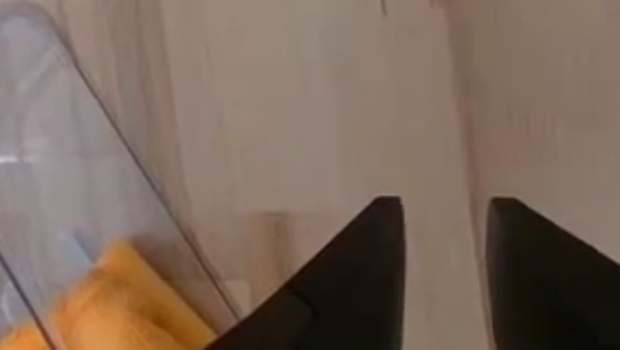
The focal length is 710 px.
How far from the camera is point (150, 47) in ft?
0.919

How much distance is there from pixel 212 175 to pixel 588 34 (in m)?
0.147

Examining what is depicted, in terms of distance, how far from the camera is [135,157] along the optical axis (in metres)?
0.293

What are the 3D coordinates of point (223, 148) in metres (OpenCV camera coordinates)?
(-0.032, -0.010, 0.274)

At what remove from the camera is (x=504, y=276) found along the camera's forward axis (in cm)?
9.5

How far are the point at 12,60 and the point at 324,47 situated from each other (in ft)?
0.481

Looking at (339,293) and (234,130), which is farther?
(234,130)

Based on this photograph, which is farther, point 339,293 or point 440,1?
point 440,1

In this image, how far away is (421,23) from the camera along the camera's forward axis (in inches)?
9.02

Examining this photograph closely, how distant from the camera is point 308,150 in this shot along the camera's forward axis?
0.257 metres

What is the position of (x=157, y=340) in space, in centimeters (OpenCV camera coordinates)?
(-5.2, 5.7, 26.1)

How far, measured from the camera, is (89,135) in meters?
0.302

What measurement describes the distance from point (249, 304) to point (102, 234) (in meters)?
0.073

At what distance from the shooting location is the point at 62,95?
304 millimetres

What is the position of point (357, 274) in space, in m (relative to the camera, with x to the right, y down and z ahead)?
(0.005, 0.011, 0.079)

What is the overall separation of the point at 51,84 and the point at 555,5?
20.6 cm

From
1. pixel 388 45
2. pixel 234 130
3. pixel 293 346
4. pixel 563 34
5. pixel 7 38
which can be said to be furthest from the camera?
pixel 7 38

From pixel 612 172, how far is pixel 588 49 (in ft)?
0.127

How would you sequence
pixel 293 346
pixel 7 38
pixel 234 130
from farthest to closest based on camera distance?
pixel 7 38 > pixel 234 130 > pixel 293 346

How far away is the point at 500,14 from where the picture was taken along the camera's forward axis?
8.53 inches

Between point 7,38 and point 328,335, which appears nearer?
point 328,335

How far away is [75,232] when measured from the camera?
0.315 meters

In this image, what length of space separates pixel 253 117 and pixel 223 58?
0.98 inches
